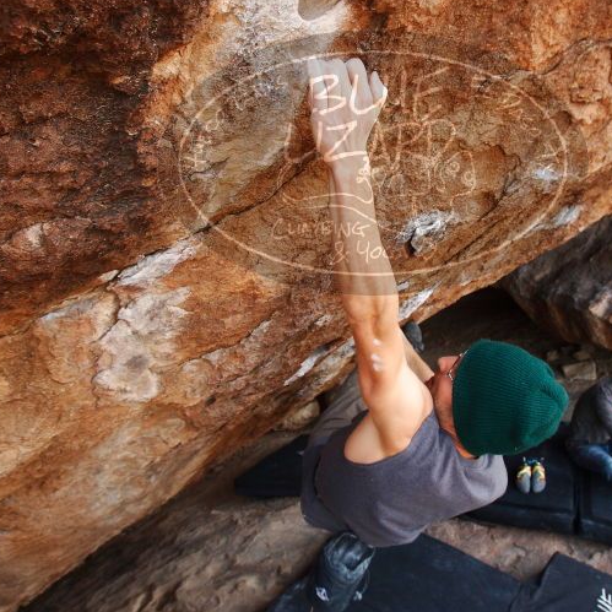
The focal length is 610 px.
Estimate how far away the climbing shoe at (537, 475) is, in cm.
347.5
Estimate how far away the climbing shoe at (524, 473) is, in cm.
345.3
